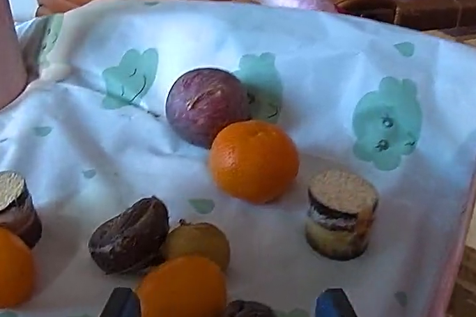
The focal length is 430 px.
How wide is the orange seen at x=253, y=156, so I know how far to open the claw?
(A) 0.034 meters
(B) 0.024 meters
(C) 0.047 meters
(C) 0.047 meters
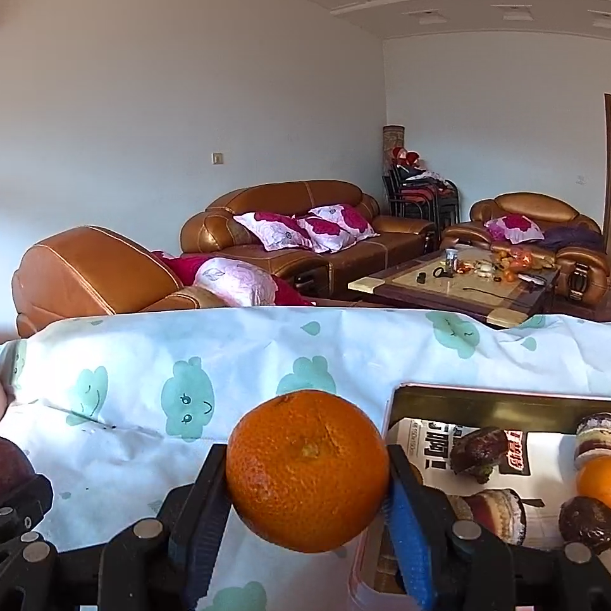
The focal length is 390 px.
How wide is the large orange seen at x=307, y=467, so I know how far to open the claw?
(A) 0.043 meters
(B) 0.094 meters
(A) 0.043 meters
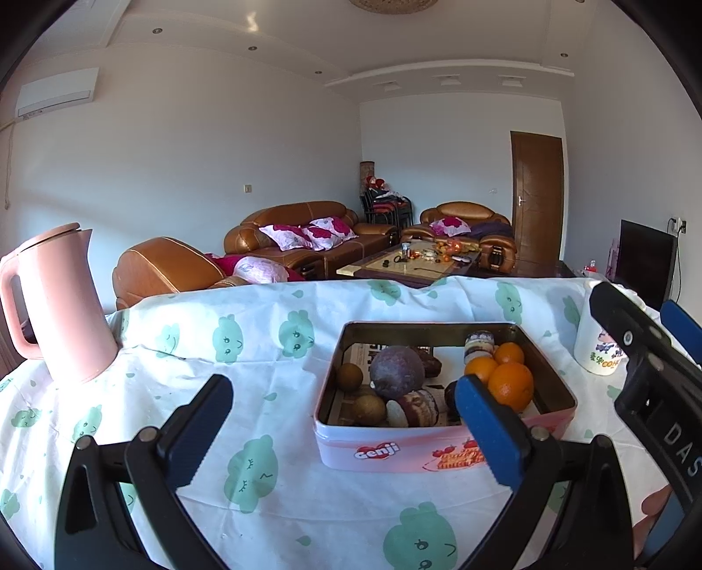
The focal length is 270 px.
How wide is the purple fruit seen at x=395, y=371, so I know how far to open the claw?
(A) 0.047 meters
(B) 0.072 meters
(A) 0.047 meters
